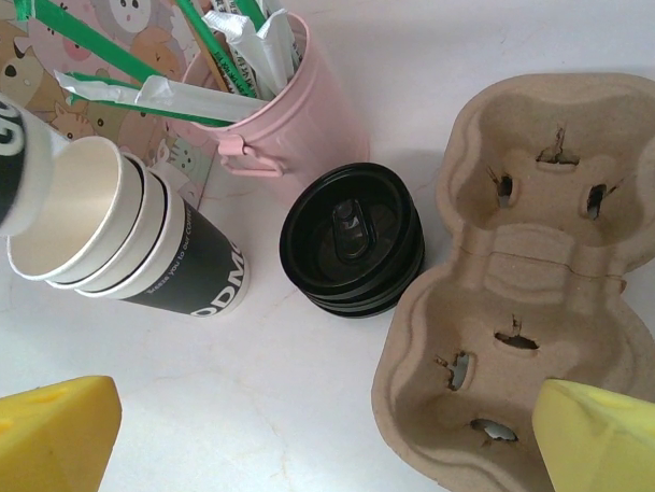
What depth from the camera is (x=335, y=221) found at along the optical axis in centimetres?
28.3

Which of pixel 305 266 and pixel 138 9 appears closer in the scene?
pixel 305 266

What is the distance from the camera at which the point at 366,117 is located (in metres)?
0.356

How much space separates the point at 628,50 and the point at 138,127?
357 mm

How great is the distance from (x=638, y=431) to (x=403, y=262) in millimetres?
174

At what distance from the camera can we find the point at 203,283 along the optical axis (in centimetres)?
28.8

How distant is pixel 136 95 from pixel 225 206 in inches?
8.01

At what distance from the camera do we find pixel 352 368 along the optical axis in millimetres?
280

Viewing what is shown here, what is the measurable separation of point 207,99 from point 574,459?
0.642 ft

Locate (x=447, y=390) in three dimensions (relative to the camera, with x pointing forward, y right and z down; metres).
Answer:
(0.226, 0.064, 0.077)

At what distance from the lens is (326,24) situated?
1.388 feet

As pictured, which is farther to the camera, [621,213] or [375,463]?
[375,463]

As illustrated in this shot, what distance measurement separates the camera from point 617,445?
70 millimetres

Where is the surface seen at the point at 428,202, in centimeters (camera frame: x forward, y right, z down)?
(30.4, 7.2, -3.1)

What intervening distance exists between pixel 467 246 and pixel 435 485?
0.447ft

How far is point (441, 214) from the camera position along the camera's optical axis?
8.79 inches

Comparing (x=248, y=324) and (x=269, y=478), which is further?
(x=248, y=324)

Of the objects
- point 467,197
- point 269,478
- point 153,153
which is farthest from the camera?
point 153,153

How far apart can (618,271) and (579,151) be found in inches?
3.47

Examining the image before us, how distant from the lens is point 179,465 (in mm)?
303

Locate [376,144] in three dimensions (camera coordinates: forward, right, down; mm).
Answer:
(341, 40, -81)

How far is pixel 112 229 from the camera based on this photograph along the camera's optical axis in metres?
0.217

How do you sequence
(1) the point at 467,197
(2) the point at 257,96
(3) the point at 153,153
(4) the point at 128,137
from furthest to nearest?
(3) the point at 153,153
(4) the point at 128,137
(2) the point at 257,96
(1) the point at 467,197
